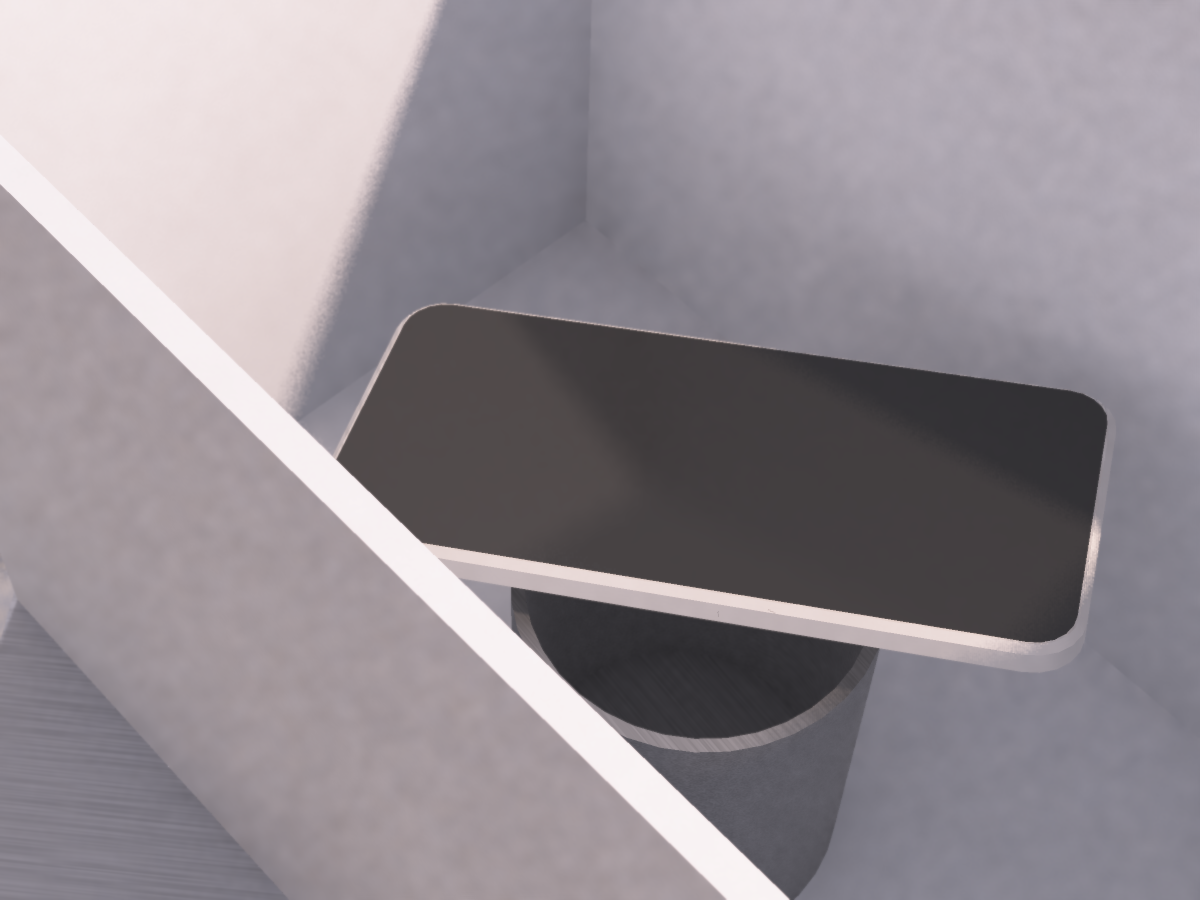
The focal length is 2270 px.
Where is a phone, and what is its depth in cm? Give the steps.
Pixel: (742, 482)
Endpoints: (348, 425), (1099, 538)
Apparent size = sqrt((1099 - 348)^2 + (538 - 425)^2) = 759 px
Real size: about 15.9 cm
Depth = focal length * real size / apparent size = 2270 * 15.9 / 759 = 47.6 cm
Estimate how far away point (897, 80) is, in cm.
50.6
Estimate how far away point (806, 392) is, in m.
0.490
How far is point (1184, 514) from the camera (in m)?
0.518
